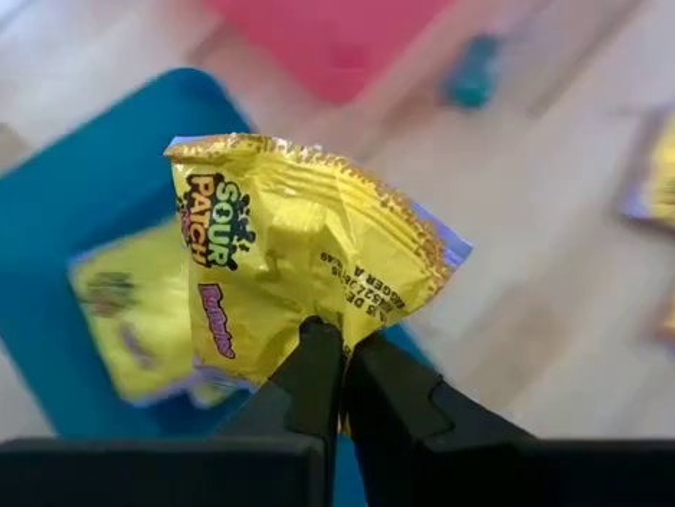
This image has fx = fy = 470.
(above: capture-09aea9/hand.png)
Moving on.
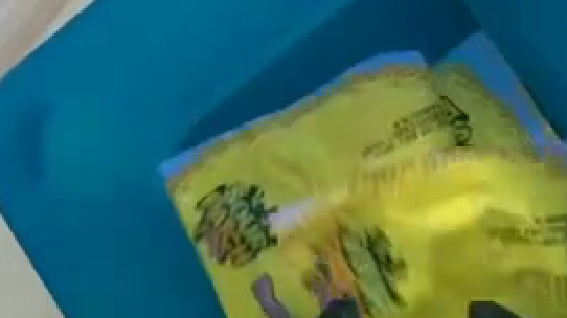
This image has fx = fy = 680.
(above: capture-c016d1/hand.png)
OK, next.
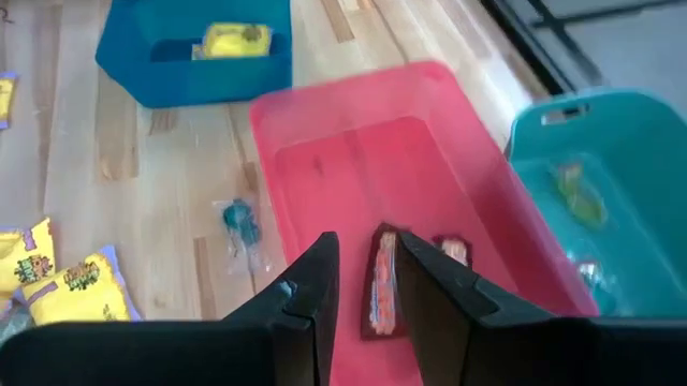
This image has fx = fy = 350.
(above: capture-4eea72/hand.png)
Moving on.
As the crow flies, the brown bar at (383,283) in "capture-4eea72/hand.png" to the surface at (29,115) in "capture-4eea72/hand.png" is 16 in.
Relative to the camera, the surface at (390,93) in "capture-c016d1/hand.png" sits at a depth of 7 in.
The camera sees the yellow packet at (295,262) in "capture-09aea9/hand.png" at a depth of 4 in.
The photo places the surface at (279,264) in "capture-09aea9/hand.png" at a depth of 4 in.
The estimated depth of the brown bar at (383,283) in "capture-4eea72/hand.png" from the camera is 11 in.
